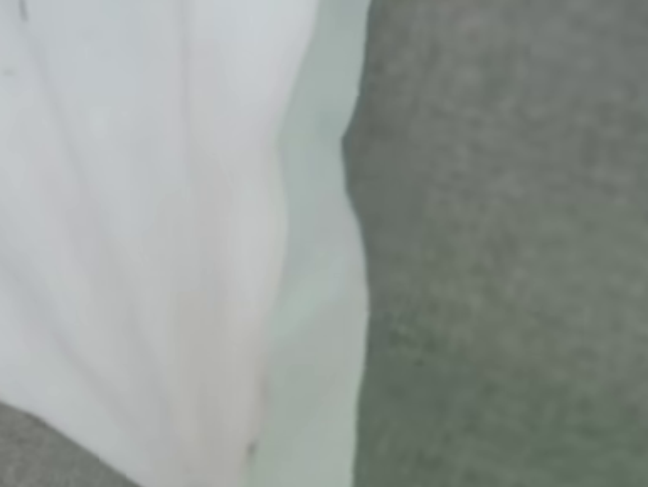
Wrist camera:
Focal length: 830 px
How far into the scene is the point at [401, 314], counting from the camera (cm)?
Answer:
12 centimeters or so.
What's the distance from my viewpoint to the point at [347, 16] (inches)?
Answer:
Close to 4 inches.
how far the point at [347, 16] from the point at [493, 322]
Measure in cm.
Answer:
Roughly 5 centimeters.
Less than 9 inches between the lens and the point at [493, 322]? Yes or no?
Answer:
yes
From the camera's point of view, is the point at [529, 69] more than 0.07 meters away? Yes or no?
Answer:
yes
